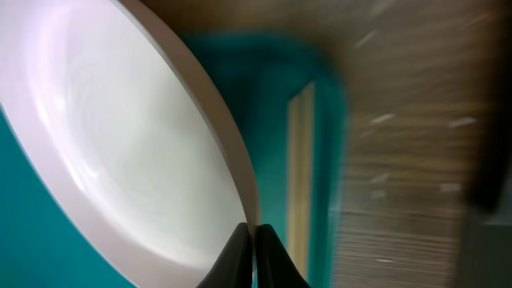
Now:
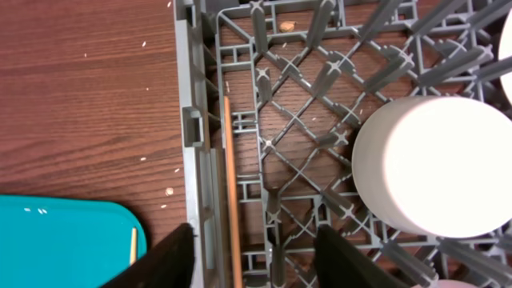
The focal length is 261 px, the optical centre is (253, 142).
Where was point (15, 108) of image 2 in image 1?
out of view
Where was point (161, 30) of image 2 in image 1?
out of view
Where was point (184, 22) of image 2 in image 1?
out of view
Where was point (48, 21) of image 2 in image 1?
out of view
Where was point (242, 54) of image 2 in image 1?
out of view
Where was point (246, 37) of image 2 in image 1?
out of view
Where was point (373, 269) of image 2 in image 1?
on the gripper
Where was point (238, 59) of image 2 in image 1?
out of view
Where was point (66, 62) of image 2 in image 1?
out of view
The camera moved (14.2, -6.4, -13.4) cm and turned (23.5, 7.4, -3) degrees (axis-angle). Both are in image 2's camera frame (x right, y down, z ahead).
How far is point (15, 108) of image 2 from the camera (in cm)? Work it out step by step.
In image 1: out of view, so can't triangulate
Depth by eye ≈ 31.7 cm
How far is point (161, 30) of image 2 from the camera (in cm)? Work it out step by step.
In image 1: out of view, so can't triangulate
Depth by eye ≈ 30.7 cm
